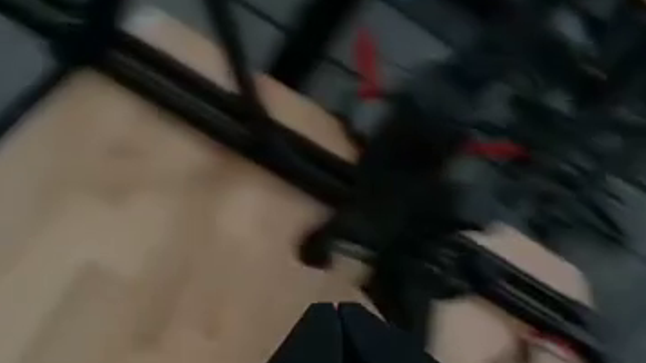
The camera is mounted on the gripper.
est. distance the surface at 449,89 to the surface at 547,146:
245.3 cm
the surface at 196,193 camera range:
60.7 cm
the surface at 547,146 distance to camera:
276.9 cm
